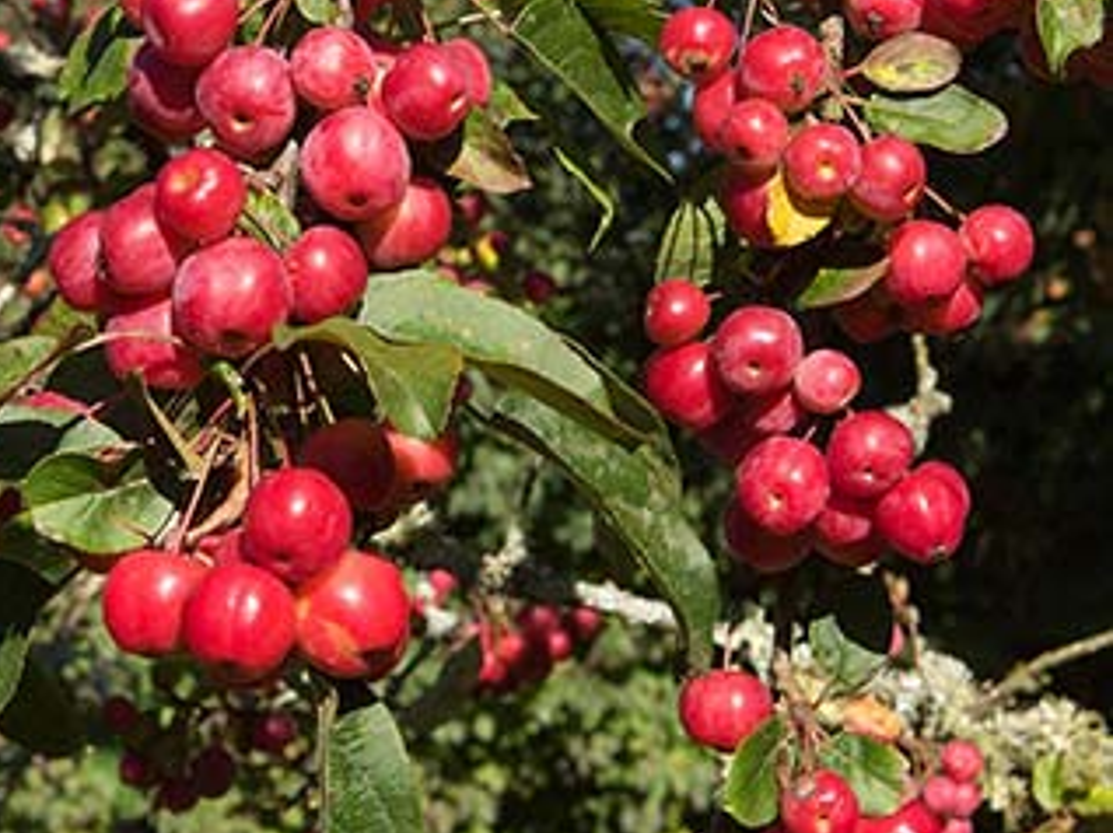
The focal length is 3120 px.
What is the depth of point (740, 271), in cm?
77.7
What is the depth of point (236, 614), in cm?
61.4
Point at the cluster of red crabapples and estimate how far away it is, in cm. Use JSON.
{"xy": [253, 117], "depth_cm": 65.1}
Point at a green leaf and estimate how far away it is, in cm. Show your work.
Pixel: (505, 348)
Edges: (372, 281), (656, 425)
Span in the image = sqrt((656 - 372)^2 + (425 - 281)^2) = 318 px
Physical span ≈ 6.5 cm
Depth = focal length * physical span / span in the image = 3120 * 6.5 / 318 = 63.8 cm
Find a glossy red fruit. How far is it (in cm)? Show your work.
Pixel: (355, 617)
Edges: (341, 677), (369, 554)
Span in the image = sqrt((369 - 341)^2 + (677 - 554)^2) = 126 px
Physical span ≈ 2.5 cm
Depth = focal length * physical span / span in the image = 3120 * 2.5 / 126 = 61.9 cm
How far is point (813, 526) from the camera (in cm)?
75.7
